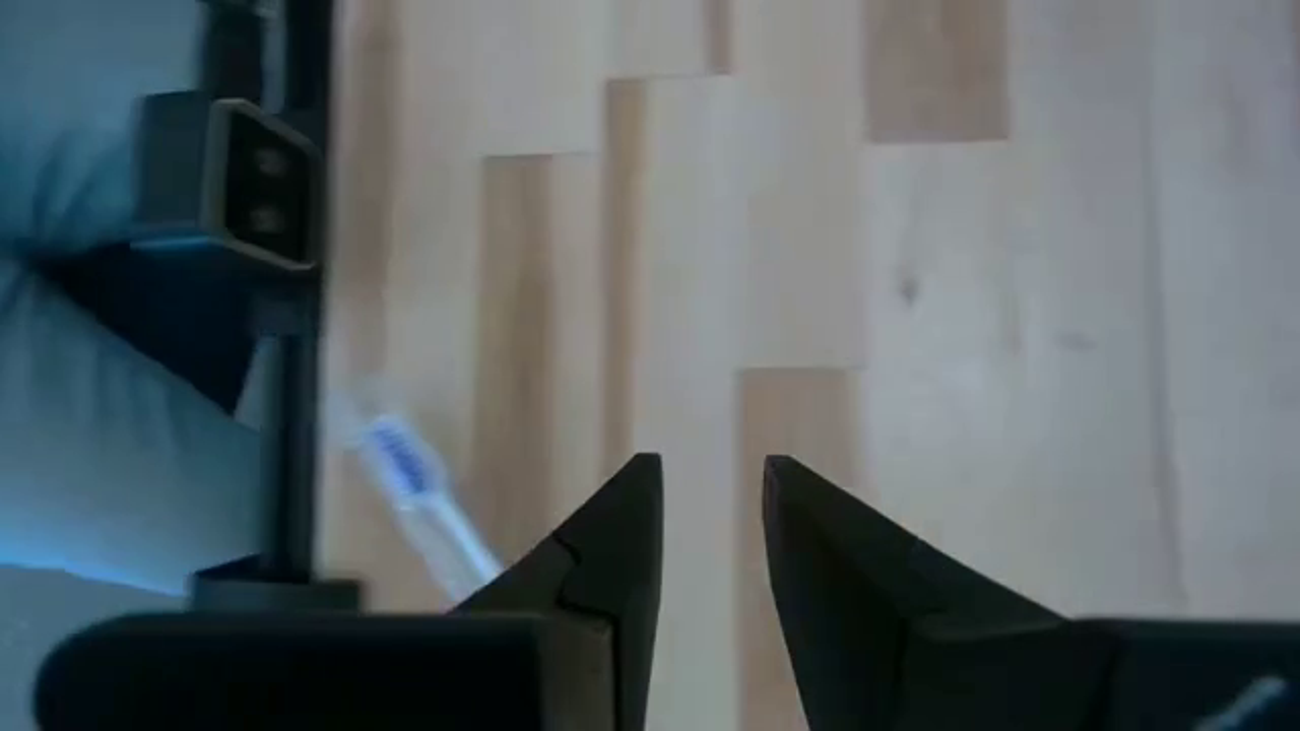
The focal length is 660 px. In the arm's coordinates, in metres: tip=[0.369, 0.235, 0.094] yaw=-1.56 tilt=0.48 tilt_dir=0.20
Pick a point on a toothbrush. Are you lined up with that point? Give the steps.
Toothbrush: pixel (423, 494)
Spot straight below the gripper: (713, 460)
Gap right in the picture ≈ -0.095 m
Gap up in the picture ≈ -0.011 m
Picture right, in the arm's axes = (cos(yaw), sin(yaw)) = (cos(-1.56), sin(-1.56)) = (0.011, -1.000)
Picture up, in the arm's axes = (-sin(yaw), cos(yaw)) = (1.000, 0.011)
Move = gap right × picture right + gap up × picture up = -0.095 × (0.011, -1.000) + (-0.011) × (1.000, 0.011) = (-0.012, 0.095) m
New position = tip + move = (0.369, 0.235) + (-0.012, 0.095) = (0.357, 0.330) m
Length of the move = √((-0.012)² + 0.095²) = 0.096 m
Lined up (within 0.02 m)? 0.096 ≥ 0.02, so no
